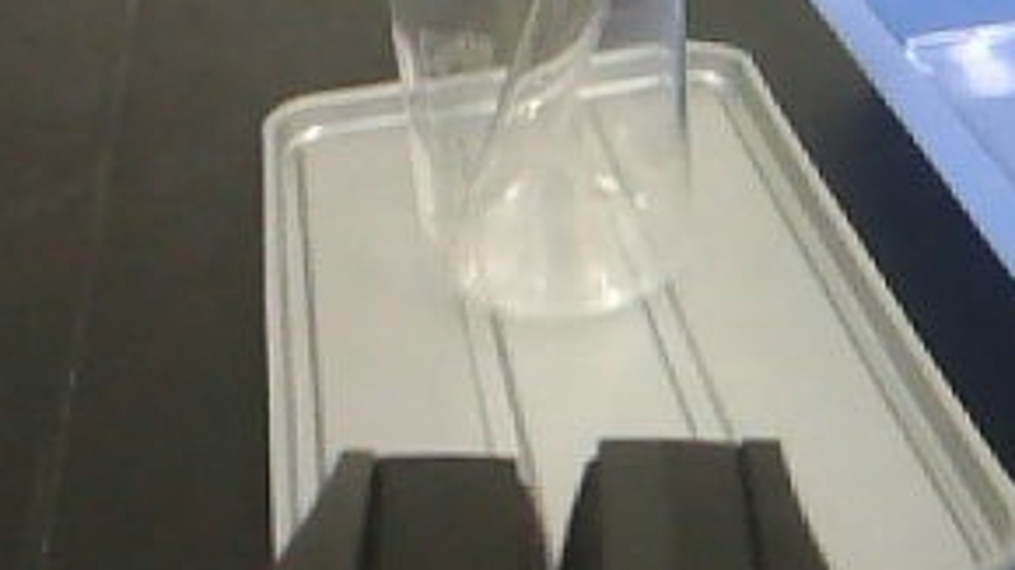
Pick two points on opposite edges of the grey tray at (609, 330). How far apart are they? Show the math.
Physical size ≈ 14.7 cm
Endpoints: (272, 340), (905, 323)
Size in the image = sqrt((905 - 272)^2 + (340 - 323)^2) = 633 px
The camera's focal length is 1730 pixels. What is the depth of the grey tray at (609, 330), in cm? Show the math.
Depth = focal length * physical size / size in the image = 1730 * 14.7 / 633 = 40.2 cm
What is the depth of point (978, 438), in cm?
35.4
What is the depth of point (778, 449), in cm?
11.2
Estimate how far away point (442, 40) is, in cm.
38.7
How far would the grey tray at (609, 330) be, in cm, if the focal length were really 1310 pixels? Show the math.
Depth = focal length * physical size / size in the image = 1310 * 14.7 / 633 = 30.4 cm
